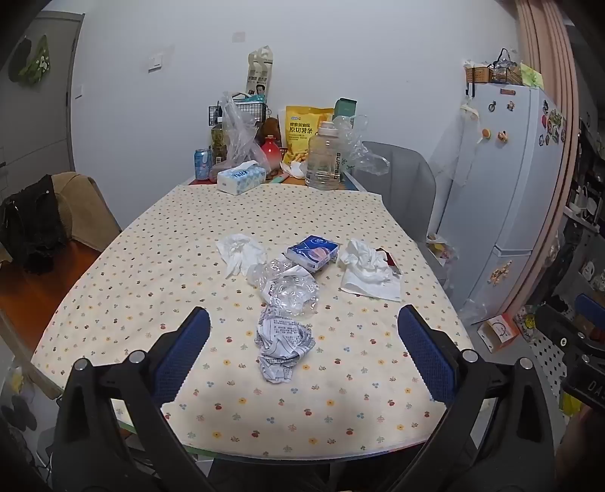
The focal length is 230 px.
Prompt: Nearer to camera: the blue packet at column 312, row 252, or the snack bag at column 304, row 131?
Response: blue packet

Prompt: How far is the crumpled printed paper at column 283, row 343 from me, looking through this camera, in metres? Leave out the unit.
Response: 0.206

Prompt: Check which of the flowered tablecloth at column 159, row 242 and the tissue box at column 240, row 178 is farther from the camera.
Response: tissue box

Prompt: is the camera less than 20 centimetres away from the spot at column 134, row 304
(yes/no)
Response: No.

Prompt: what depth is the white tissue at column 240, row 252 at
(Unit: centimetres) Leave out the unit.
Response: 36.9

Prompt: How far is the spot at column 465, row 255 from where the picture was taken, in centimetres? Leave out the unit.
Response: 111.3

